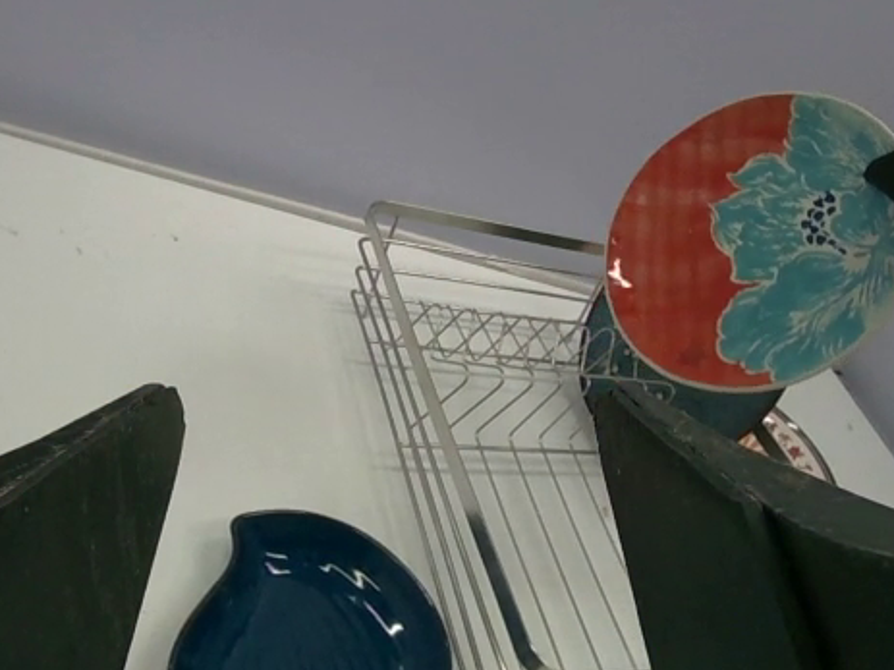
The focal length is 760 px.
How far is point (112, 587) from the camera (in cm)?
11.7
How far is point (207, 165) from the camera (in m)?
0.760
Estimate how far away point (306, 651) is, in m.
0.419
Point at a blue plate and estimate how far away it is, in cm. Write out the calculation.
Pixel: (311, 661)
Endpoints: (178, 639), (447, 639)
Size in pixels = 447 − 178 = 269 px
Real size ≈ 15.2 cm
Distance = focal length × real size / size in pixels = 760 × 15.2 / 269 = 42.9 cm
